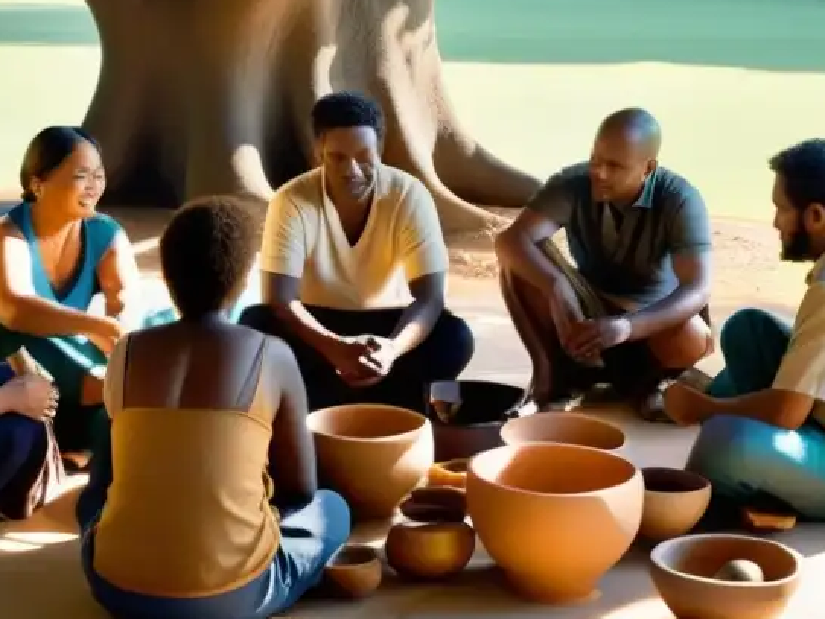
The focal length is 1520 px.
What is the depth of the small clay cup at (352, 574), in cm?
319.9
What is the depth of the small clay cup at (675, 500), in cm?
344.9
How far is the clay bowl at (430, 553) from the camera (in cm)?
328.5
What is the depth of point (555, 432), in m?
3.656
